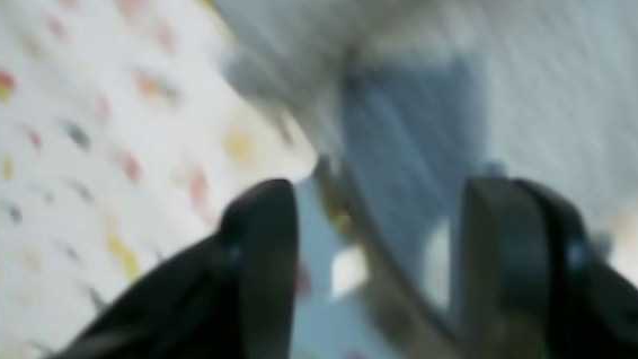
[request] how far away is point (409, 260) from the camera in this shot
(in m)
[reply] About 0.170 m
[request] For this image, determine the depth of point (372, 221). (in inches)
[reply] About 6.9 in
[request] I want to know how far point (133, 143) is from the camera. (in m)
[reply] About 0.216 m
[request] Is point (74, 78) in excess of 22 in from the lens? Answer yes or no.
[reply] No
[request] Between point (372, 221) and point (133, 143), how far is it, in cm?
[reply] About 8.9 cm
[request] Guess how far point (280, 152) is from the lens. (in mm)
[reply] About 189 mm
